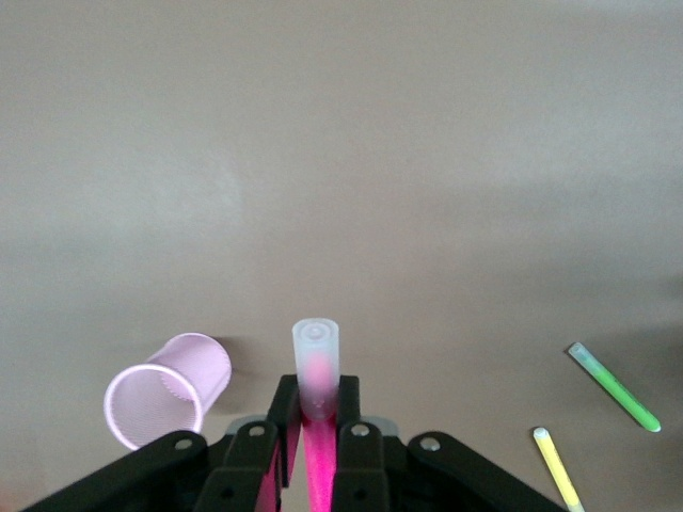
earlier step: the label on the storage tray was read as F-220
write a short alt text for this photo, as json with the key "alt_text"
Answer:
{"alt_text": "a black gripper holding a bright pink marker above a plain grayish surface, with a pale pink mesh cup on its side and green and yellow markers nearby"}
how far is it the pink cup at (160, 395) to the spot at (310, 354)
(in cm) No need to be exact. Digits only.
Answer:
38
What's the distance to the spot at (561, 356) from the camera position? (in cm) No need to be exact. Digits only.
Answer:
45
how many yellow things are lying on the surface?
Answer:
just one
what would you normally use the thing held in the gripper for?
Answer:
drawing or coloring
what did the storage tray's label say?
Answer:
F-220
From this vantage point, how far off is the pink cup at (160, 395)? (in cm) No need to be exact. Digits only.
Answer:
45
